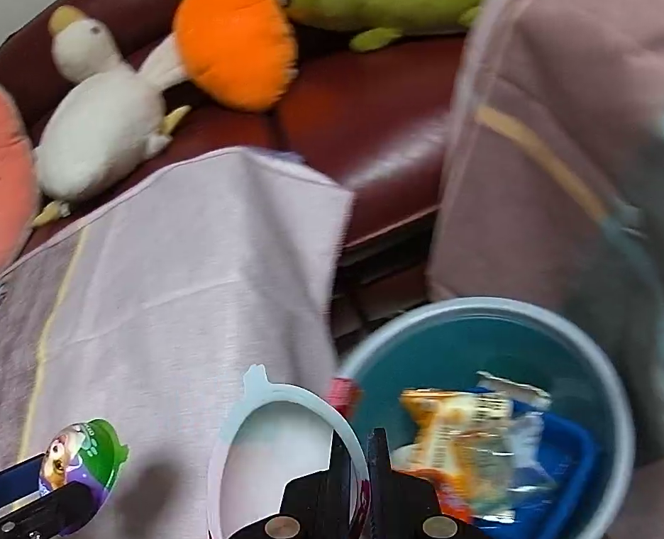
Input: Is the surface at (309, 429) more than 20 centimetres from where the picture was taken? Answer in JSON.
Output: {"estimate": false}
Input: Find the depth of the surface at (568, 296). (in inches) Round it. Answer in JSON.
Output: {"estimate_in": 13}
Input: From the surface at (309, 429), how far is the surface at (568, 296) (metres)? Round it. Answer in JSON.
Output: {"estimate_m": 0.28}
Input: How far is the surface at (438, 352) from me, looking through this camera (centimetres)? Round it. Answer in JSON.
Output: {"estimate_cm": 38}
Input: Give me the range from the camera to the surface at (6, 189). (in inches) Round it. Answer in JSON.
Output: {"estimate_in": 32}
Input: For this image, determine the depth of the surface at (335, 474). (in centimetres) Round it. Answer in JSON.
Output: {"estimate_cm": 9}
